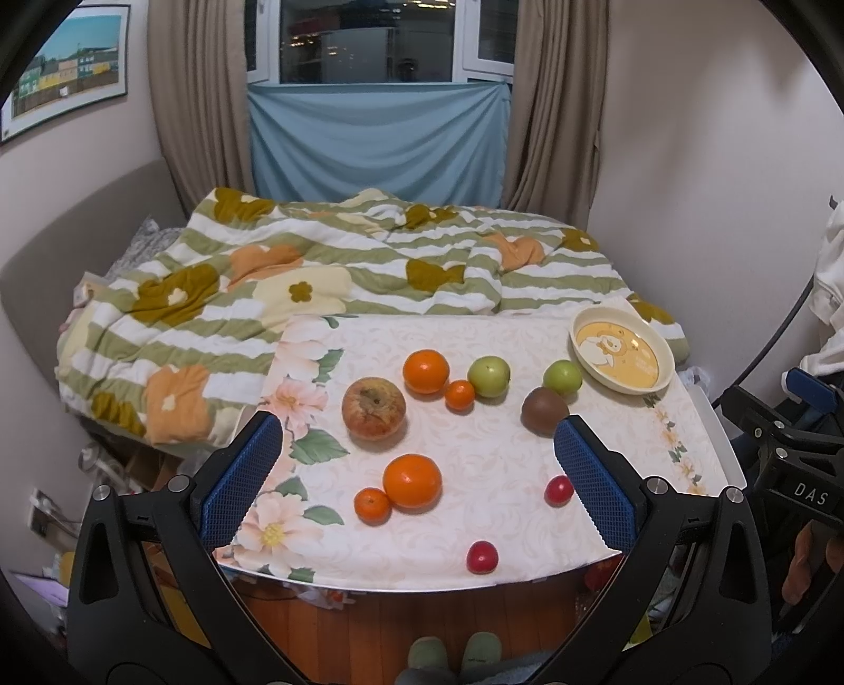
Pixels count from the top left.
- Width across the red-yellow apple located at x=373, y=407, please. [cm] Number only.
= 6.9
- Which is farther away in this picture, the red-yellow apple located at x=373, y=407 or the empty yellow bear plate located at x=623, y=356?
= empty yellow bear plate
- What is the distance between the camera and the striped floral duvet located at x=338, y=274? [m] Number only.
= 0.884
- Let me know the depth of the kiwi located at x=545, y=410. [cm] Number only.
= 35.4
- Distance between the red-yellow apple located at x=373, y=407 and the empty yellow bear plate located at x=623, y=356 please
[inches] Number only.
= 16.2
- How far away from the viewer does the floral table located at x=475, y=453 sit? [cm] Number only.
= 34.7
